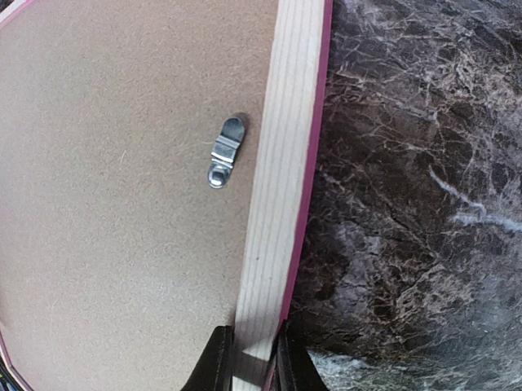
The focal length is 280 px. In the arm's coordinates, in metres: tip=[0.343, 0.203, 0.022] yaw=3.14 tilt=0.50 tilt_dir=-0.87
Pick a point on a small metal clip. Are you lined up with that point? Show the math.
Small metal clip: pixel (227, 144)
Where the gripper would land: (254, 337)
Gap right in the image ≈ -0.009 m
Gap up in the image ≈ 0.069 m
Image right, in the arm's axes = (cos(yaw), sin(yaw)) = (cos(3.14), sin(3.14)) = (-1.000, 0.002)
Image up, in the arm's axes = (-sin(yaw), cos(yaw)) = (-0.002, -1.000)
Move = gap right * image right + gap up * image up = -0.009 * (-1.000, 0.002) + 0.069 * (-0.002, -1.000) = (0.009, -0.069) m
Goal = tip + move = (0.343, 0.203) + (0.009, -0.069) = (0.352, 0.134) m
Length of the move = sqrt(0.009^2 + (-0.069)^2) = 0.070 m
Lined up (within 0.02 m)? 0.070 >= 0.02, so no
